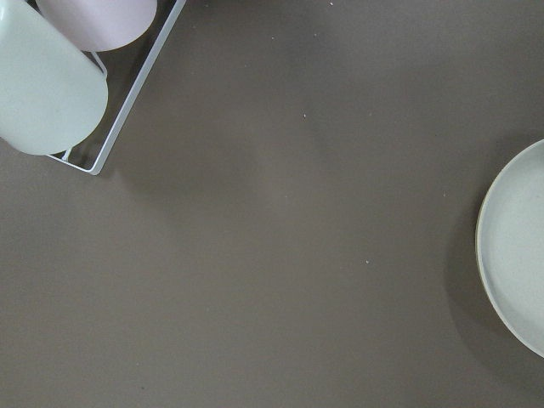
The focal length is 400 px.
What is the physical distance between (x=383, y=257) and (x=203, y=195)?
0.540ft

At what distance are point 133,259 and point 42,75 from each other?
165mm

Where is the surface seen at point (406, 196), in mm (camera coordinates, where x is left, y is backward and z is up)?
(-119, -350, 8)

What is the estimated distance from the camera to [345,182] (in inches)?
13.69

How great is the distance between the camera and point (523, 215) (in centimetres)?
35.4

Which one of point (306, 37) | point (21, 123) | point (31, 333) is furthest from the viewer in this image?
point (306, 37)

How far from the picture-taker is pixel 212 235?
0.336 m

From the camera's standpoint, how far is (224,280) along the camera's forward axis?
1.091 feet

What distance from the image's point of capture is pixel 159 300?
0.328 metres

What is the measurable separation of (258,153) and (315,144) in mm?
51

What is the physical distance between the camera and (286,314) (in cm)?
33.3

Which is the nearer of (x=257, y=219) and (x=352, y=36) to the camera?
(x=257, y=219)

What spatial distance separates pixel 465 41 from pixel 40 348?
0.459m

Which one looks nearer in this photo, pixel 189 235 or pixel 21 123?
pixel 21 123

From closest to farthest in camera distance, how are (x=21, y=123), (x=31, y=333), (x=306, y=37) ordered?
(x=21, y=123) → (x=31, y=333) → (x=306, y=37)

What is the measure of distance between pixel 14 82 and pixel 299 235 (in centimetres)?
22.6

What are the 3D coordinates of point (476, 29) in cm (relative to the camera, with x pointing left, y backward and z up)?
(-19.2, -37.1, 16.7)

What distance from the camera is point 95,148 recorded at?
0.335 metres

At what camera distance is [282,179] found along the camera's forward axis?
34.5cm

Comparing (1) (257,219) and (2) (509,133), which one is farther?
(2) (509,133)

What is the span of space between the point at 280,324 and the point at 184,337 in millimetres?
80

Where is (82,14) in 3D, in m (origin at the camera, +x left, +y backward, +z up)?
(0.113, -0.235, 0.115)

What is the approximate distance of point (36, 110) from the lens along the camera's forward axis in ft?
0.729
